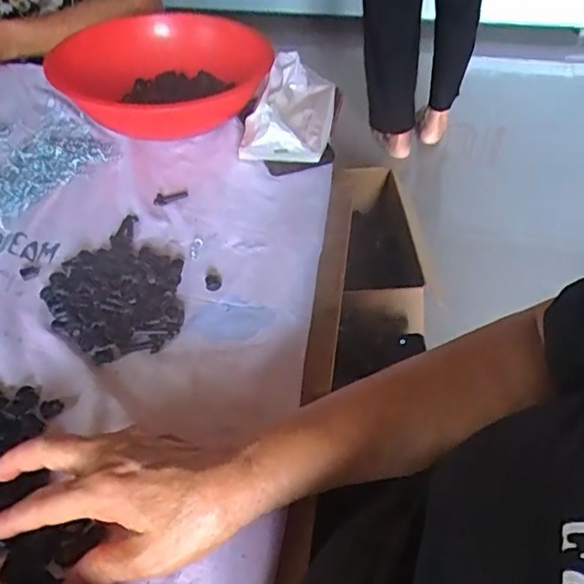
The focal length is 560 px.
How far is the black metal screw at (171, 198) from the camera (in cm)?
57.8
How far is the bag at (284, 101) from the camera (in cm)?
63.1
